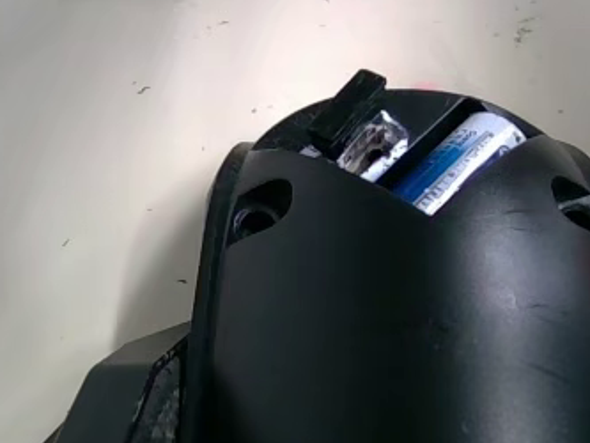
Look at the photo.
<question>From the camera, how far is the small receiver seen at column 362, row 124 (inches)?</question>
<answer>The distance from the camera to the small receiver seen at column 362, row 124 is 4.1 in.</answer>
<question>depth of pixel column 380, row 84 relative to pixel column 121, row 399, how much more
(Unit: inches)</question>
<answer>The additional distance from the camera to pixel column 380, row 84, beyond pixel column 121, row 399, is 1.5 in.</answer>
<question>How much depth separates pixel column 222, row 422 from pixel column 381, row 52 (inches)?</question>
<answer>Seen from the camera, pixel column 381, row 52 lies further off than pixel column 222, row 422 by about 2.5 in.</answer>
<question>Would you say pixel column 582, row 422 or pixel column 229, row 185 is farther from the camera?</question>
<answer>Looking at pixel column 582, row 422 and pixel column 229, row 185, the one further back is pixel column 229, row 185.</answer>
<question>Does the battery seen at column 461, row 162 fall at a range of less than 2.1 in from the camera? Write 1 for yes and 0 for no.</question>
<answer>0</answer>
